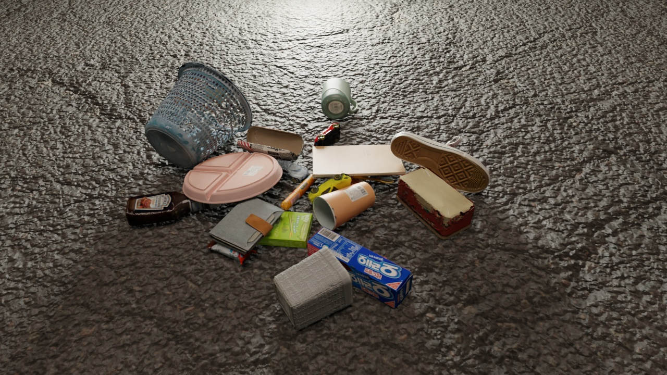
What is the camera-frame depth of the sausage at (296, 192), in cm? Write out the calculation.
Edges: (313, 176), (282, 208)
Real span across the view ≈ 10.2 cm
Apparent span = √((313 − 282)² + (208 − 176)²) = 45 px
Focal length ≈ 480 px
Distance from the camera = focal length × real span / apparent span = 480 × 10.2 / 45 = 108.8 cm
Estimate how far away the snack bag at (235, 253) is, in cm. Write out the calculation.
Edges: (208, 244), (256, 253)
Real span across the view ≈ 9.9 cm
Apparent span = √((256 − 208)² + (253 − 244)²) = 49 px
Distance from the camera = focal length × real span / apparent span = 480 × 9.9 / 49 = 97.0 cm
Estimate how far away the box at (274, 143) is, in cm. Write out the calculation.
Edges: (238, 140), (300, 153)
Real span across the view ≈ 16.0 cm
Apparent span = √((300 − 238)² + (153 − 140)²) = 63 px
Distance from the camera = focal length × real span / apparent span = 480 × 16.0 / 63 = 121.9 cm
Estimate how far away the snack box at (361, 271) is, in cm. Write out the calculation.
Edges: (309, 238), (408, 293)
Real span across the view ≈ 21.4 cm
Apparent span = √((408 − 309)² + (293 − 238)²) = 113 px
Distance from the camera = focal length × real span / apparent span = 480 × 21.4 / 113 = 90.9 cm
